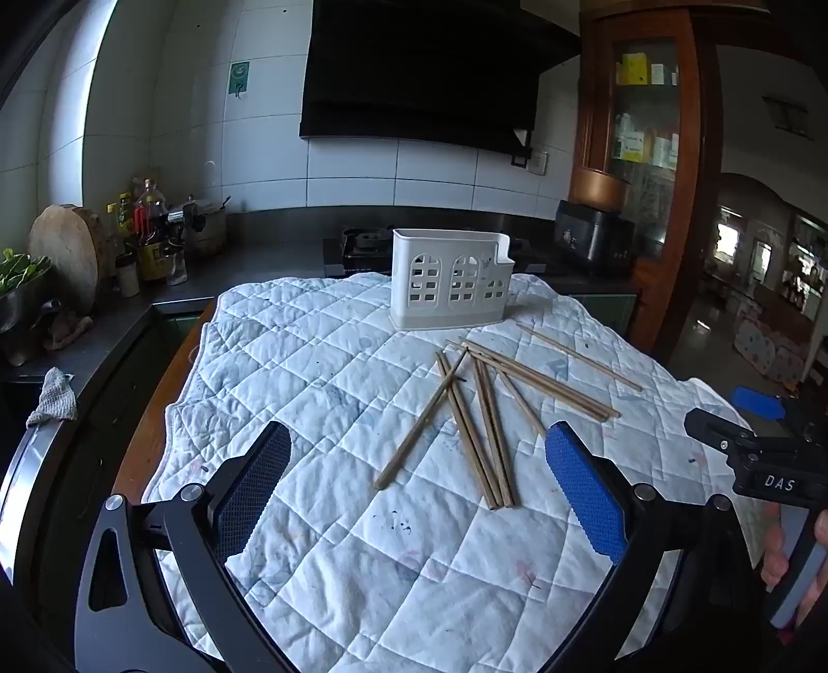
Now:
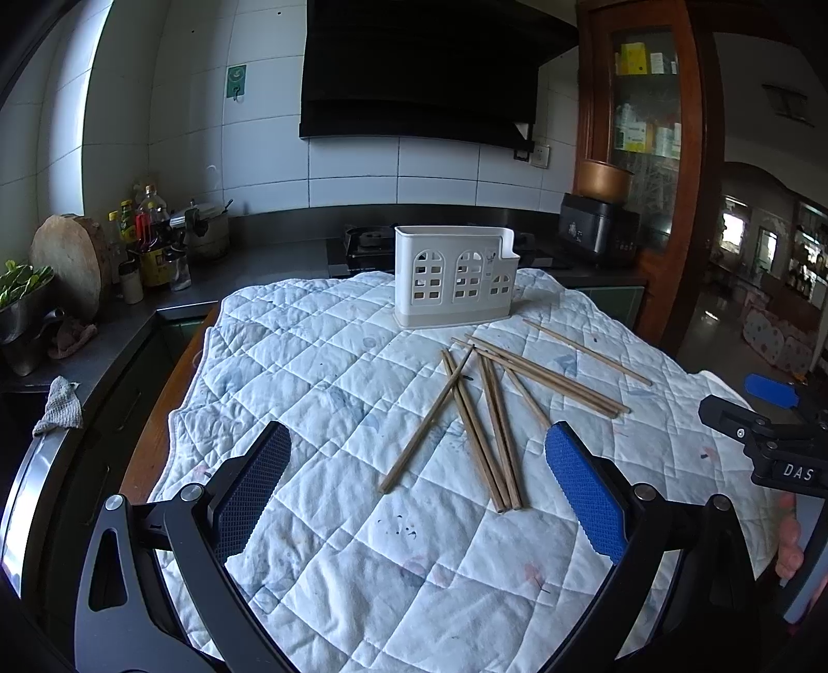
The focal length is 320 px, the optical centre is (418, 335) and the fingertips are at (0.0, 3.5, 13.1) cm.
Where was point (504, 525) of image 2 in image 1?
[496, 522]
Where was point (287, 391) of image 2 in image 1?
[283, 388]
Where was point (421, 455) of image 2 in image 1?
[415, 453]
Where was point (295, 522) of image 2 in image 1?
[292, 517]
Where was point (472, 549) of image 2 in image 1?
[465, 545]
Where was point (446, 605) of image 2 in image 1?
[441, 599]
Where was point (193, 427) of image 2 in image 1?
[190, 422]
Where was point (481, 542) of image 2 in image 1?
[474, 538]
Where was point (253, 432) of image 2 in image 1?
[250, 427]
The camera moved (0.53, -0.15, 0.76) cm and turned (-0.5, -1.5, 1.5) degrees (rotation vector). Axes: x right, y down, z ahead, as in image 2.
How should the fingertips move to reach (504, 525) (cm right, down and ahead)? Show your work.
In image 1: (496, 522)
Lens distortion: too large to triangulate
Depth by eye ≈ 20.9 cm
Right of the camera ≈ 6.7 cm
Down from the camera ≈ 14.7 cm
From the fingertips = (right, down, depth) − fingertips = (6.7, 14.7, 20.9) − (0.0, 3.5, 13.1) = (6.7, 11.2, 7.8) cm
Between the fingers? no
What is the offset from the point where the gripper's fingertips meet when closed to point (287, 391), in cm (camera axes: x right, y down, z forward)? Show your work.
In image 1: (283, 388)
Lens distortion: small
Without the rotation = (283, 388) rotated by (0.5, 1.5, -1.5) degrees = (294, 388)
Shift in x = 294 − 287 = 7 px, too small to triangulate
Depth by eye ≈ 33.8 cm
Right of the camera ≈ -14.8 cm
Down from the camera ≈ 6.3 cm
From the fingertips = (right, down, depth) − fingertips = (-14.8, 6.3, 33.8) − (0.0, 3.5, 13.1) = (-14.8, 2.8, 20.7) cm
Between the fingers? no
